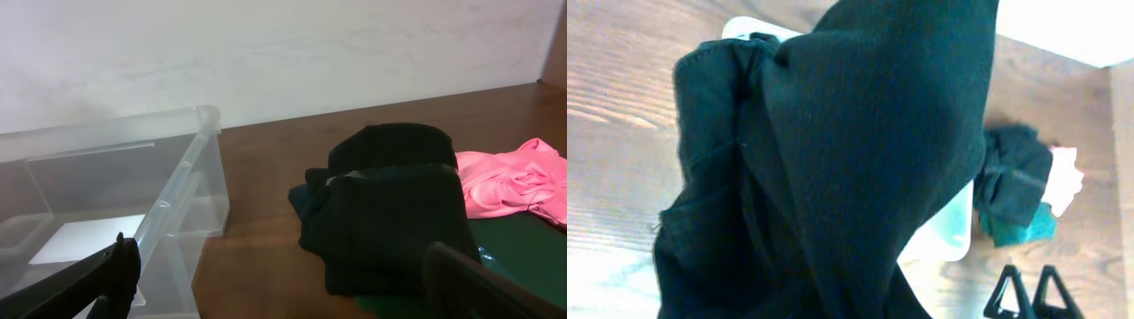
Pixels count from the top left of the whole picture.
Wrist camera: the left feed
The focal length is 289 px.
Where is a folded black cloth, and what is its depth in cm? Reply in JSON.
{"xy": [389, 204], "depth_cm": 22.1}
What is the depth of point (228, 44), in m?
0.54
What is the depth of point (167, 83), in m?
0.57
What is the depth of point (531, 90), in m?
0.56
